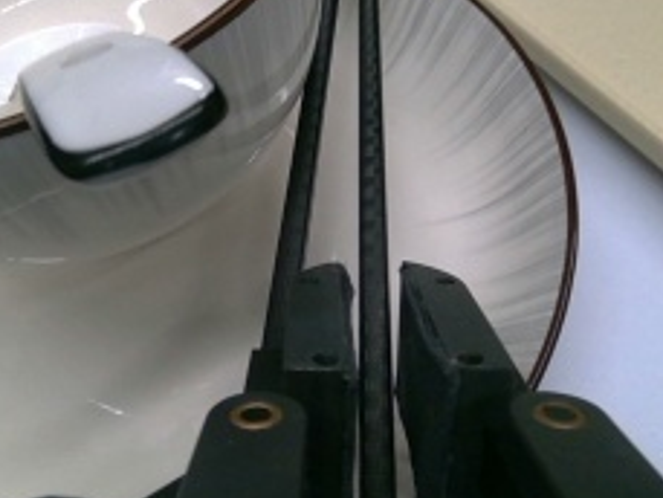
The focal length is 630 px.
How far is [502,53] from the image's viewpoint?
14.3 cm

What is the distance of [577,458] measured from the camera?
0.203 feet

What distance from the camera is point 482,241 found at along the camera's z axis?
0.136 m

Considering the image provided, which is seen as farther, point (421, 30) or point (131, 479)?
point (421, 30)

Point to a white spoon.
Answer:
(114, 99)

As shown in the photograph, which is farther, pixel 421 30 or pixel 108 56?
pixel 421 30

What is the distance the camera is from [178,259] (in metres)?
0.147

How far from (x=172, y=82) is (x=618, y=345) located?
111mm

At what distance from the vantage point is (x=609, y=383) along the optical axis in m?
0.130

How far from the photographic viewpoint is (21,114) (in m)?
0.079

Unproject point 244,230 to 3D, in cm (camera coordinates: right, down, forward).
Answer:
(-2.1, -0.4, 14.9)

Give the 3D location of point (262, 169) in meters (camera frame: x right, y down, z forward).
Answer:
(-0.017, -0.020, 0.158)

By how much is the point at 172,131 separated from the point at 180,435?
0.085 m

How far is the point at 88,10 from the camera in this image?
159 millimetres

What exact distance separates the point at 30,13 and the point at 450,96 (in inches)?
4.14

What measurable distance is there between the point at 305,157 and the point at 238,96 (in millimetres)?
16

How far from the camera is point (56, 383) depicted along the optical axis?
0.133 metres

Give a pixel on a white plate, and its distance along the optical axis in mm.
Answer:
(447,180), 149 mm

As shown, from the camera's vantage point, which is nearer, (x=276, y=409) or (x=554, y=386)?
(x=276, y=409)
